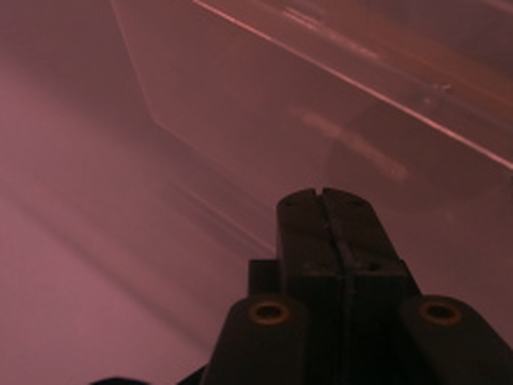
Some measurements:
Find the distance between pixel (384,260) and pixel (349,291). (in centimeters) It's about 0.8 cm.
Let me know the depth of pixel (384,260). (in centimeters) Roughly 8.2 cm.
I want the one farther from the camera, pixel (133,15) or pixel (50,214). Pixel (133,15) is more distant.
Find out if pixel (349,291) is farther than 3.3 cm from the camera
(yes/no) yes
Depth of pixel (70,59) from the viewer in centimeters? Depth: 20.0 cm.
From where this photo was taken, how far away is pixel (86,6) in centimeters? Maybe 21.7 cm.
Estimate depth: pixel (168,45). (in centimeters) I'd say 20.2 cm.
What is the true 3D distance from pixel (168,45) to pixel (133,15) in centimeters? About 2.4 cm, straight-line.
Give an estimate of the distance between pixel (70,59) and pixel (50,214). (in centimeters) Close to 7.0 cm.
